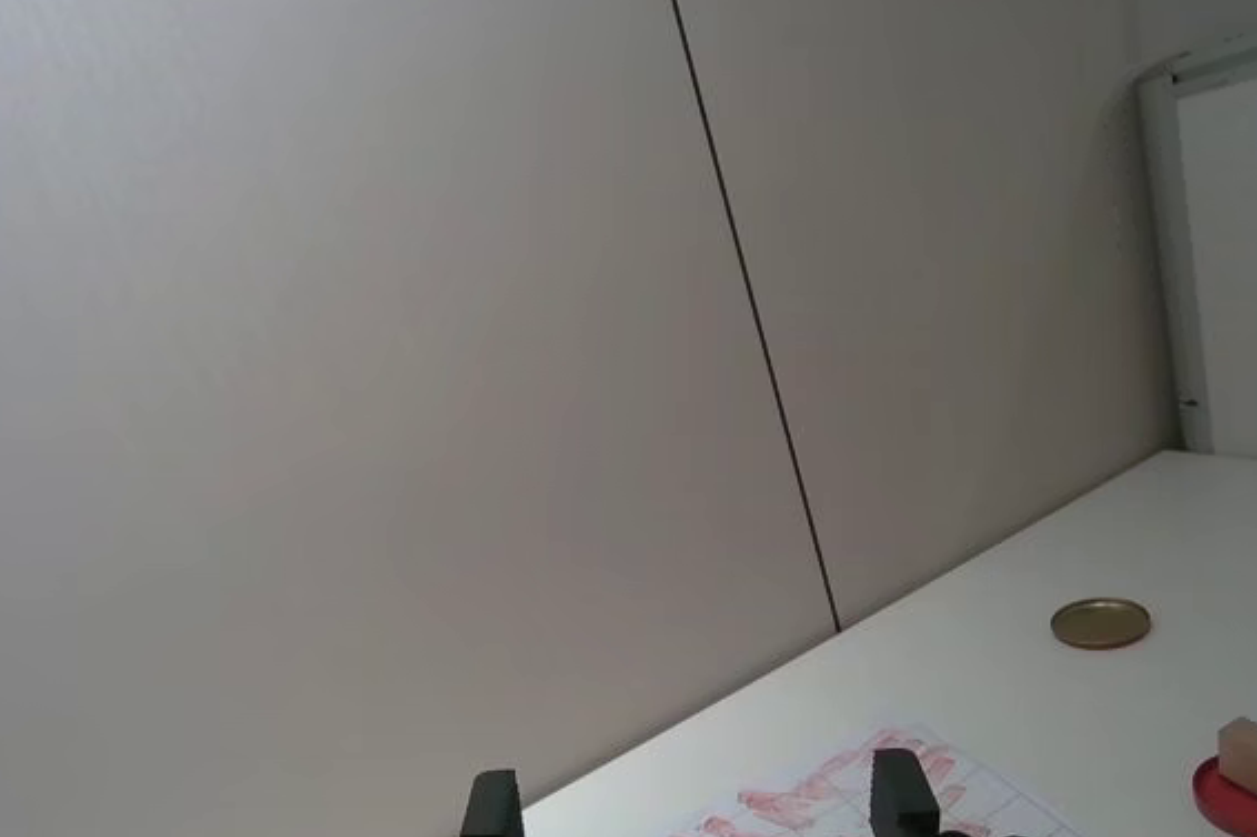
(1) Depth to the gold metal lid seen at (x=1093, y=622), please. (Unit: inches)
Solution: About 25.0 in.
